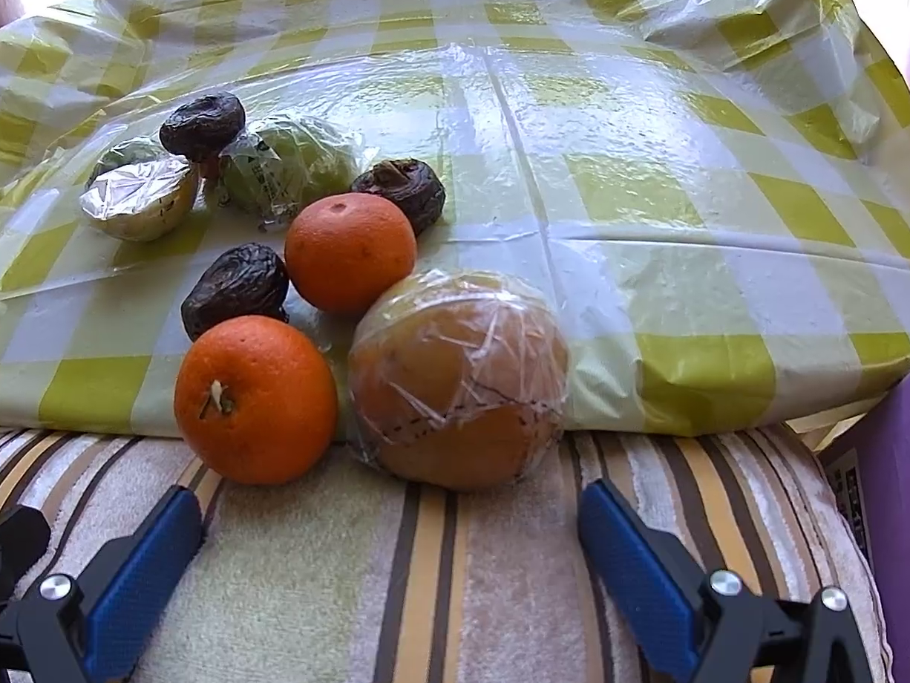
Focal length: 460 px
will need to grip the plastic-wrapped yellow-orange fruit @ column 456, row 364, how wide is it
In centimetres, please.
5.4 cm
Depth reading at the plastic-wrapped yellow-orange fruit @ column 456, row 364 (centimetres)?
10.2 cm
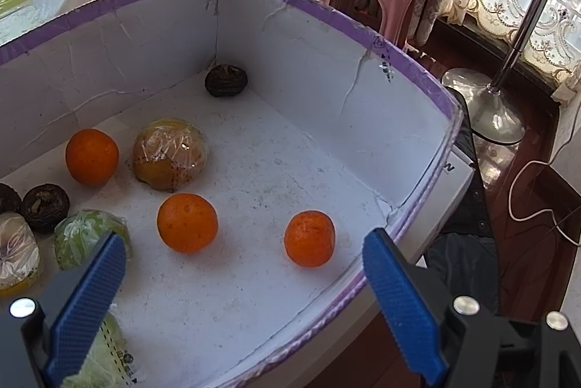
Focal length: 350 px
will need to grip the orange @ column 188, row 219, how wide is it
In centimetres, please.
4.0 cm
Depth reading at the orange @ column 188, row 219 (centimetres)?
21.9 cm
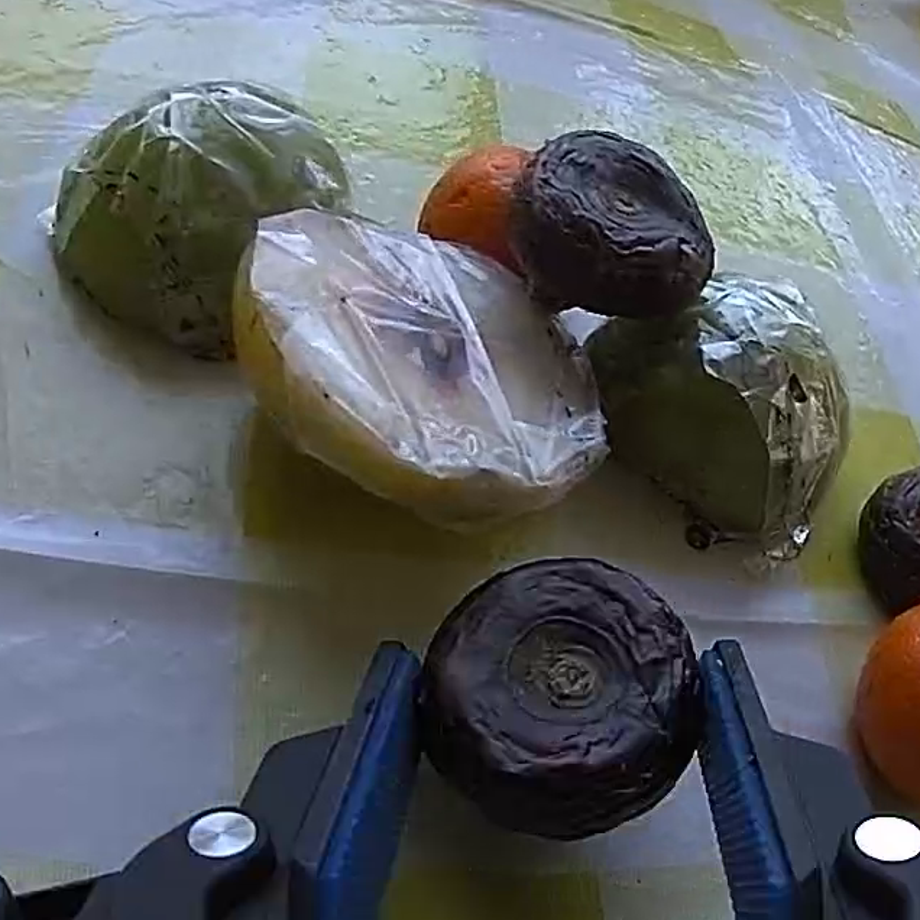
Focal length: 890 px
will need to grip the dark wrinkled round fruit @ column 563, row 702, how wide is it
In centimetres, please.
3.7 cm
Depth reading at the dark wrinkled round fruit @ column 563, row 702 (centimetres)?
11.0 cm
